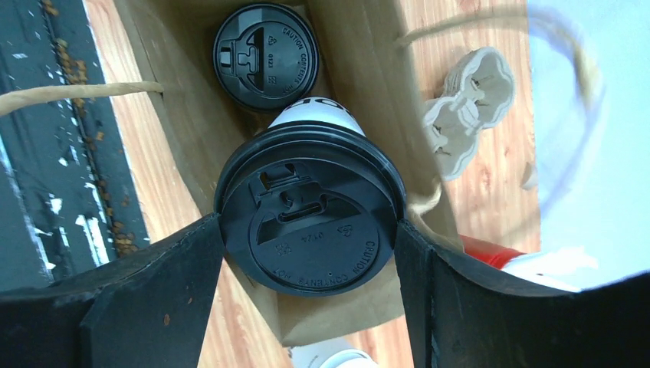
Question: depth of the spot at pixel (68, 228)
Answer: 33.9 cm.

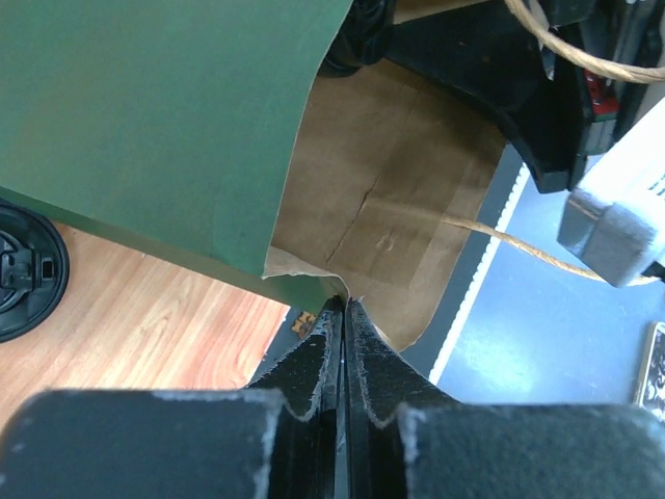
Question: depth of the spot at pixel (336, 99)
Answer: 24.9 cm.

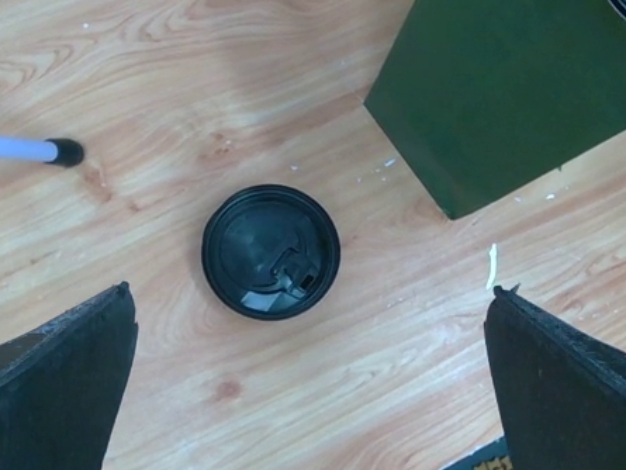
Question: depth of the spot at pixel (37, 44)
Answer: 43.4 cm.

